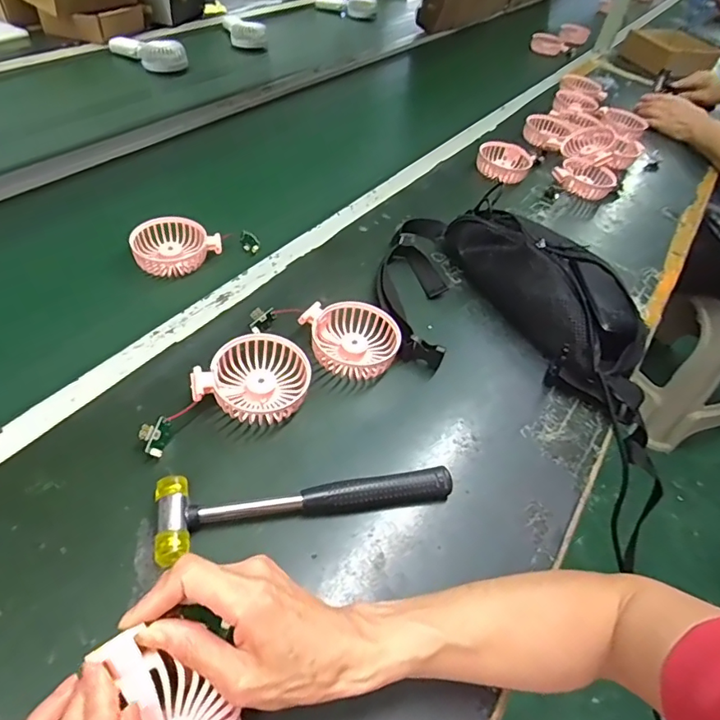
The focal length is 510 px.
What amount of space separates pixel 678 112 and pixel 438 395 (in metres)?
0.98

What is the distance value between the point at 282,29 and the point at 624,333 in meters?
1.38

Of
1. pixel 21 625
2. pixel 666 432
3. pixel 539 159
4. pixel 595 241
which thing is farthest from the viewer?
pixel 666 432

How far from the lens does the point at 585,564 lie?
1.19 m

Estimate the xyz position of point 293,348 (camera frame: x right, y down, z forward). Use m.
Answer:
(-0.064, -0.011, 0.496)

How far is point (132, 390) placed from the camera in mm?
472

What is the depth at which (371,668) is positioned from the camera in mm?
306

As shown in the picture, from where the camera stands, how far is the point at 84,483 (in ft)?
1.35

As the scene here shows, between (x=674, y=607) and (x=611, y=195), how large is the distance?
2.379 feet

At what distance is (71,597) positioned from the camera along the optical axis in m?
0.36

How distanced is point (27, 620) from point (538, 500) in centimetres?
40.4

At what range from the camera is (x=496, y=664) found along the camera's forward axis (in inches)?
13.09

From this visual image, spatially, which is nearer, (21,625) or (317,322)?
(21,625)

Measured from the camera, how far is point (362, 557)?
16.19 inches

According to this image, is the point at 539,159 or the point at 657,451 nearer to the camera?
the point at 539,159

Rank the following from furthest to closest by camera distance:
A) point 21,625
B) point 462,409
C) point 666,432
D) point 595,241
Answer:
point 666,432 > point 595,241 > point 462,409 > point 21,625

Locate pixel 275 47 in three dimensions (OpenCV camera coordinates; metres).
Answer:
(-0.251, -0.933, 1.480)

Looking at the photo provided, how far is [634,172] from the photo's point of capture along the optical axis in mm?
1034

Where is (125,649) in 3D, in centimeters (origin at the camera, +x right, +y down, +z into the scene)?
(-12.3, 15.2, 27.6)

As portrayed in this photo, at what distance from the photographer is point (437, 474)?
448 millimetres

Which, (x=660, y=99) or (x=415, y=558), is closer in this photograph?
(x=415, y=558)

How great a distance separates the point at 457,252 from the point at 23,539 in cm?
53.1
